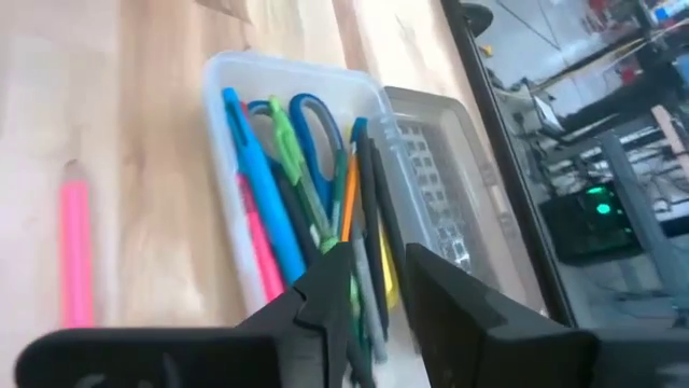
remaining fingertip advance to the pink pen located at column 271, row 279? I need it in centimetres. No need to be exact.
6 centimetres.
Looking at this photo, what's the depth of the pink pencil located at column 75, row 215? I need it in centimetres. No need to be exact.
15 centimetres.
Could you tell me how far to the left or right the pink pen located at column 271, row 279 is from the fingers? I need it in centimetres. No need to be exact.
5 centimetres to the left.
How far left or right of the fingertips is the pink pencil located at column 75, row 215? I need it in centimetres. No need to be exact.
13 centimetres to the left.
